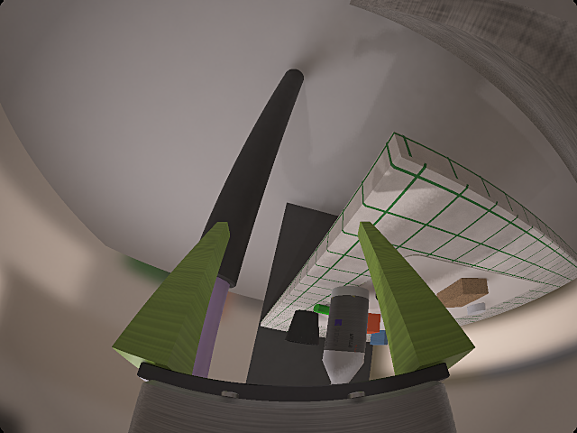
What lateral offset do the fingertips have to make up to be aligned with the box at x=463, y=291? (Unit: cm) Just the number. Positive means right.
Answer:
24.5
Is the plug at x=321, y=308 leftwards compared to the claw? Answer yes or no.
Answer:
no
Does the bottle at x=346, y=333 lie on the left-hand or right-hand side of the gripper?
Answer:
right
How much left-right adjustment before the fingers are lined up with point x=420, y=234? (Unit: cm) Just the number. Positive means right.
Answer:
12.2
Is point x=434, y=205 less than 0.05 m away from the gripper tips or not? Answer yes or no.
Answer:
no
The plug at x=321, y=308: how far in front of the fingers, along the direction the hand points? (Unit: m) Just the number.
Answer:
0.162
